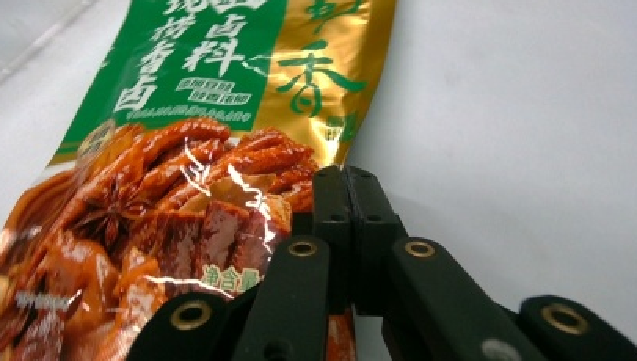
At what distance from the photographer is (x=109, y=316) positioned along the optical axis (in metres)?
0.10

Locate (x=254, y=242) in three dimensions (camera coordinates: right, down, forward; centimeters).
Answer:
(-2.0, 1.9, 10.4)

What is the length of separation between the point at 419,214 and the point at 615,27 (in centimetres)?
12.7

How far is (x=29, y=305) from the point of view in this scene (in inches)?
4.34

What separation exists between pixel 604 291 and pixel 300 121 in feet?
0.39

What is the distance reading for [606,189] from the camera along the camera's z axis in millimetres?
120

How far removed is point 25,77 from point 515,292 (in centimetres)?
28.4

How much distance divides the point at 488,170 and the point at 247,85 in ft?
0.35

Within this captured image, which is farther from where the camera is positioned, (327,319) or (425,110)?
(425,110)

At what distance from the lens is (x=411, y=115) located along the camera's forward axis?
0.15 meters

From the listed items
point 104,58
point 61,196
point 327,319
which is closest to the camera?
point 327,319

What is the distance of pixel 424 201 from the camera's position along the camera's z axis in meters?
0.13

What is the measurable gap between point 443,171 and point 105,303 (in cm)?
12.7

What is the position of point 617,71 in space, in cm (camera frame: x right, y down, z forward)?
(12.3, -4.5, 14.3)

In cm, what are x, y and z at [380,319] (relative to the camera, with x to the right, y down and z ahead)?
(1.9, 4.3, 10.6)

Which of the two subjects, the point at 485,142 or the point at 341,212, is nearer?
the point at 341,212

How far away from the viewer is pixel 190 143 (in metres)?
0.14

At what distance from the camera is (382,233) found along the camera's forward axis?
0.08 m

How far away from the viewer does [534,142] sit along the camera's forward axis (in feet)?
0.44

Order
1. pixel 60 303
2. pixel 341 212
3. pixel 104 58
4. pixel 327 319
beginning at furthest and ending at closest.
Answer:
pixel 104 58 > pixel 60 303 > pixel 341 212 > pixel 327 319

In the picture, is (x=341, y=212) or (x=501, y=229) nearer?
(x=341, y=212)

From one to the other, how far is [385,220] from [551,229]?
7.4 cm

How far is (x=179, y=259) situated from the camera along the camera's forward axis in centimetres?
11.0
